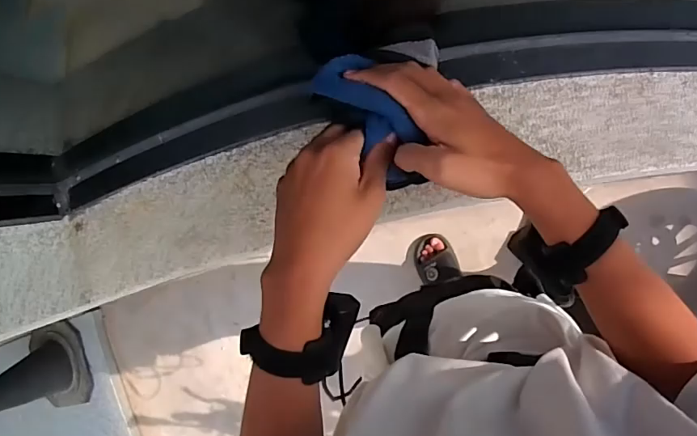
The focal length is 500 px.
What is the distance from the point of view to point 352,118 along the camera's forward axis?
39.7 centimetres

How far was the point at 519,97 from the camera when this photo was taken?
0.462m

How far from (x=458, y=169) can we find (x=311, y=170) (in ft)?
0.347

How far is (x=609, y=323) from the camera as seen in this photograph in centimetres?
34.3

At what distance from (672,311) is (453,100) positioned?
236 mm

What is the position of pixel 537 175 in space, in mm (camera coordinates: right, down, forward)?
(141, -36, 360)

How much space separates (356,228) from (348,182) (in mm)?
35

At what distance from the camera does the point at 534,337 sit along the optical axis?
0.401 meters

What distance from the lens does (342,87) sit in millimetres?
401

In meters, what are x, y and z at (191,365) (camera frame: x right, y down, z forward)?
(-0.538, 0.451, 1.545)

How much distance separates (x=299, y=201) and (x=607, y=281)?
0.778 ft

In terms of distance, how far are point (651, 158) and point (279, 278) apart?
14.92 inches

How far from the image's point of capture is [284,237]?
37.3cm

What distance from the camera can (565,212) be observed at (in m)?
0.349

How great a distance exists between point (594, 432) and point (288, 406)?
23.6 centimetres

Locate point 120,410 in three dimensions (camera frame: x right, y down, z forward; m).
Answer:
(-0.838, 0.603, 1.530)

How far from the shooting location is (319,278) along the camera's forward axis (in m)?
0.362

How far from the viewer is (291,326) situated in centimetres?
35.2
